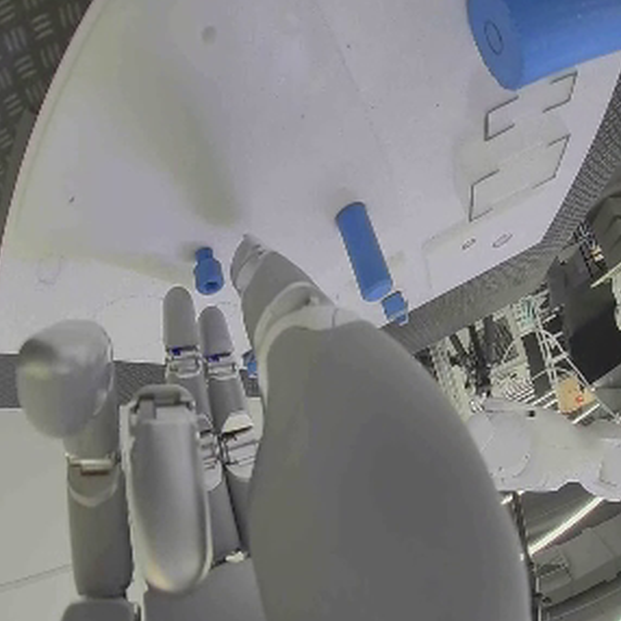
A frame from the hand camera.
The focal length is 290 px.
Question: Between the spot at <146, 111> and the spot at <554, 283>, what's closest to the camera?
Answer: spot at <146, 111>

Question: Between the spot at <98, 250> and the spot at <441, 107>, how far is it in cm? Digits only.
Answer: 16.2

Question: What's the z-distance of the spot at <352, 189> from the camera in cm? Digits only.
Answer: 14.6

